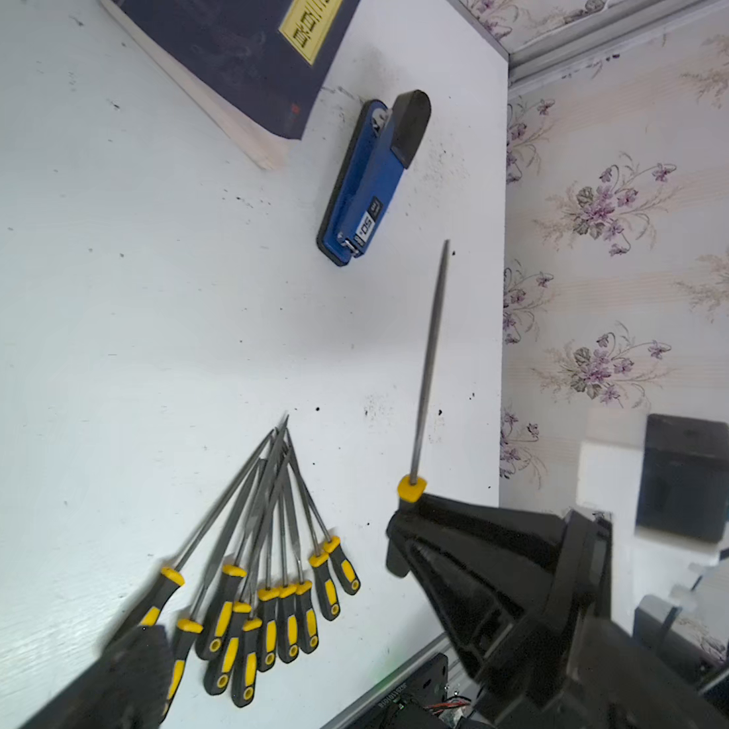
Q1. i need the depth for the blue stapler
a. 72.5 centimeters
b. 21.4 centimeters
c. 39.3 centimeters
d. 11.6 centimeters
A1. c

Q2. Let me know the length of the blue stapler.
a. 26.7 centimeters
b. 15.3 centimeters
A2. b

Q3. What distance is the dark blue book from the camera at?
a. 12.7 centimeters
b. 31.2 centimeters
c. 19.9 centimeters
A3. b

